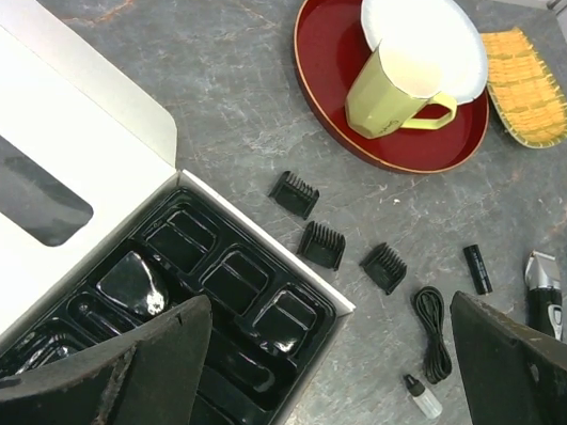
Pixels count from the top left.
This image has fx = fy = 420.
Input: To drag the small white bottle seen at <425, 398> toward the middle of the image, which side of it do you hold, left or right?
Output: left
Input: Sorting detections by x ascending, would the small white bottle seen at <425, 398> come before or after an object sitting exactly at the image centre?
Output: after
